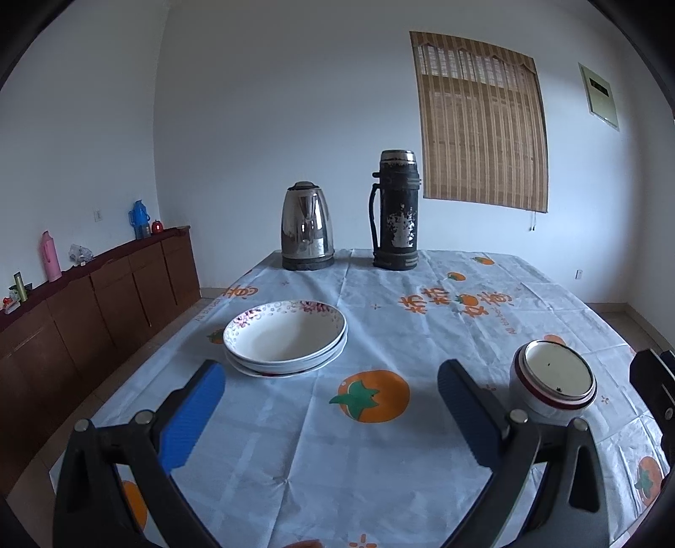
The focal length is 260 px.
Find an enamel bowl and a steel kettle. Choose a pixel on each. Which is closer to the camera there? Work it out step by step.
Enamel bowl: at (282, 331), depth ≈ 40.8 cm
Steel kettle: at (306, 219), depth ≈ 69.8 cm
Compare the depths: 40.8 < 69.8
Answer: enamel bowl
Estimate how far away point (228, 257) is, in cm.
230.9
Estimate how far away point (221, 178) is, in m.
2.010
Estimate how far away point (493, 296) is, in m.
0.520
